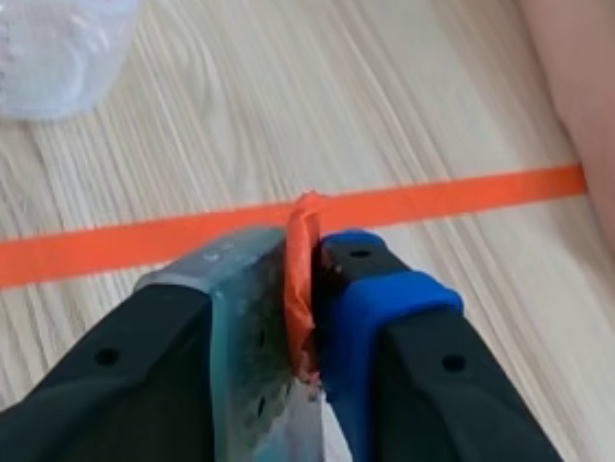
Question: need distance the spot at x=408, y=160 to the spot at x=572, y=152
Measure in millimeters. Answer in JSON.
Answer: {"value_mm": 114}

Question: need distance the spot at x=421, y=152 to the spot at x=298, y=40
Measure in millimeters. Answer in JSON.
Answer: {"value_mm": 87}

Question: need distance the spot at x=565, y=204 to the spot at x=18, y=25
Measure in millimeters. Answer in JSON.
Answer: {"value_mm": 291}

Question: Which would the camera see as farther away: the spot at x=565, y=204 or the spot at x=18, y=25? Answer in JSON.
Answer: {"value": "spot at x=565, y=204"}

